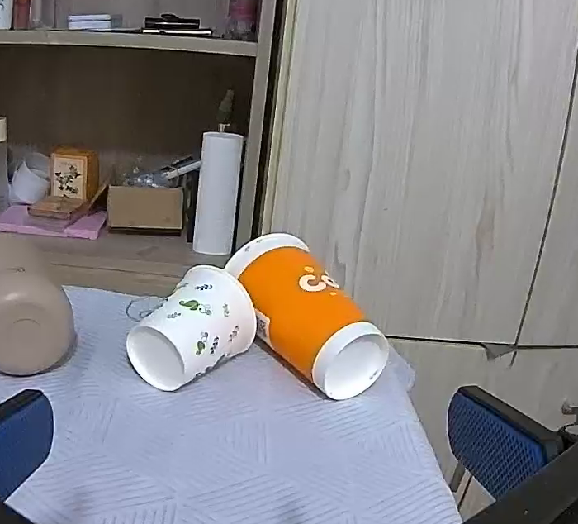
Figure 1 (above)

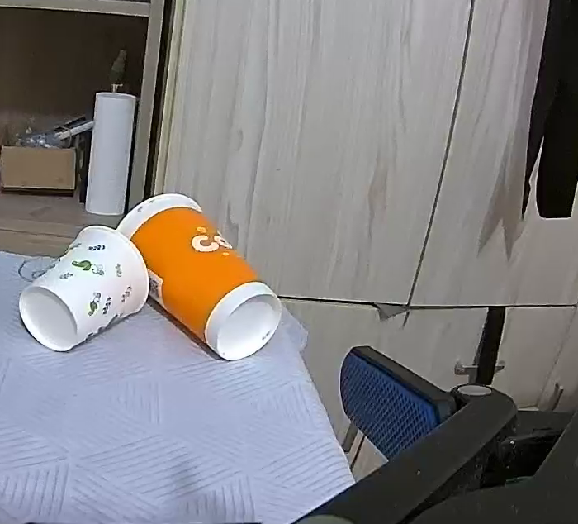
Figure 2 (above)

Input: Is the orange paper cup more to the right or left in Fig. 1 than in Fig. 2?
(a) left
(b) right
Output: b
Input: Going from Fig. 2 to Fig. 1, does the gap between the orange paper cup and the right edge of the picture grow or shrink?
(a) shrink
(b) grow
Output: a
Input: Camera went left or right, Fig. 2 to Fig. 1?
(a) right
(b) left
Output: b
